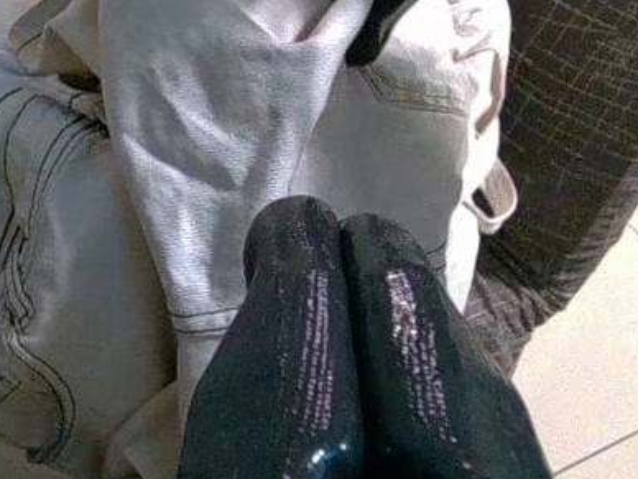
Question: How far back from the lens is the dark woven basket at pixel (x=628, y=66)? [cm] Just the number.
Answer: 48.5

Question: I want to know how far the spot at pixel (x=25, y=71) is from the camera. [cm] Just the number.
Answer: 28.3

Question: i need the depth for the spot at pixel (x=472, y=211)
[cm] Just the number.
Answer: 39.8

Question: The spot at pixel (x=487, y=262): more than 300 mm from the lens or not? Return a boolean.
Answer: True

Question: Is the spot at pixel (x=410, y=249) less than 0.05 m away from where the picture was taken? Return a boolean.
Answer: False

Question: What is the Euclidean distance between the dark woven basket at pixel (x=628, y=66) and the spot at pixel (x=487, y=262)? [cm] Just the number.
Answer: 20.1

